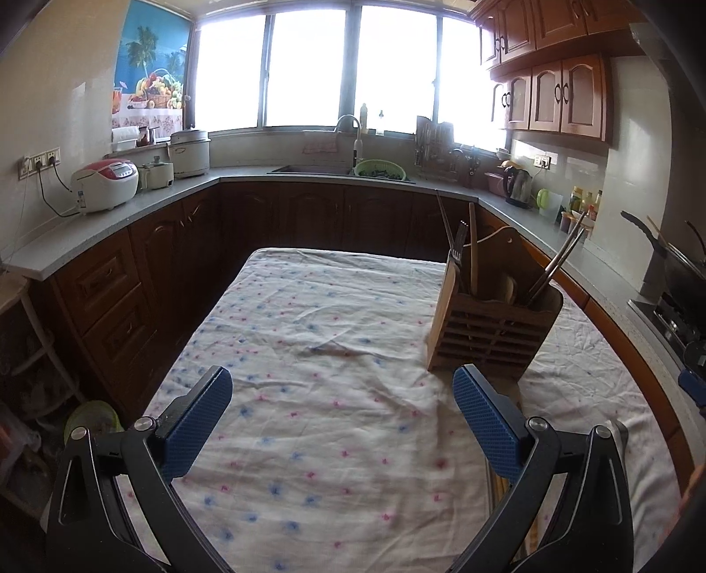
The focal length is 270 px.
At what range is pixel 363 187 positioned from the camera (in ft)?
4.305

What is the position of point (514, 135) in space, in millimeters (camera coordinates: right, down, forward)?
(1393, -1225, 1579)

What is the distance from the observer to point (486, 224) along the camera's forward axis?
46.35 inches

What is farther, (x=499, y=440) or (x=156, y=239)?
(x=156, y=239)

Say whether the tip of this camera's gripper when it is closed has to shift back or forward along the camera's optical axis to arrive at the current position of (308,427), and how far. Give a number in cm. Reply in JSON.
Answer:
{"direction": "forward", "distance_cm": 11.9}

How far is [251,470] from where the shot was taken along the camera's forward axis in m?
0.200

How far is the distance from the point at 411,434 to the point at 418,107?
7.005 ft

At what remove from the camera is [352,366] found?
32.8cm

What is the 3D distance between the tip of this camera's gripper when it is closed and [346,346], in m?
0.230

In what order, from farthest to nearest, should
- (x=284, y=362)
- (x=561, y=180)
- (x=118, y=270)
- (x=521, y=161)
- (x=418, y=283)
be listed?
(x=521, y=161) → (x=561, y=180) → (x=118, y=270) → (x=418, y=283) → (x=284, y=362)

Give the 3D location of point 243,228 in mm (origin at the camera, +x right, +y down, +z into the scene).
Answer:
(-552, -348, 1477)

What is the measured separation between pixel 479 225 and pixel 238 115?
1.953 metres

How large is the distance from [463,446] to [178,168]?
1765mm

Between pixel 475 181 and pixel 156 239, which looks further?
pixel 475 181

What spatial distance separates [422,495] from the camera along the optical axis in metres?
0.186

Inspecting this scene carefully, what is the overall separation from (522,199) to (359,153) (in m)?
1.055

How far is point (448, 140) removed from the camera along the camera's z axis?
58.51 inches

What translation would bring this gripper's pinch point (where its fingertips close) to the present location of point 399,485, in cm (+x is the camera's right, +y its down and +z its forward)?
(5.5, 14.4, 6.7)

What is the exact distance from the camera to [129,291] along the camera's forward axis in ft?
2.599

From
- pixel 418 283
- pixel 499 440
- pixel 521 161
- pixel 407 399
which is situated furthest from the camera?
pixel 521 161

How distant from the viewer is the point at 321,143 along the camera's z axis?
1.691m

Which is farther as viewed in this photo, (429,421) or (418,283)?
(418,283)

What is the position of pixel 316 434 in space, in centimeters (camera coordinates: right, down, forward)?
(-2.3, 14.4, 24.3)

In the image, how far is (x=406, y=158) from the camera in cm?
166.6

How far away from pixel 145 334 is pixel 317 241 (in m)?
0.998

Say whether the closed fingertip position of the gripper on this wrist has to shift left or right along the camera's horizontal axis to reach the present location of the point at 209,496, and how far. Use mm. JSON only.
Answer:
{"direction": "left", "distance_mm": 116}

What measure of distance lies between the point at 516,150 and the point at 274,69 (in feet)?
6.572
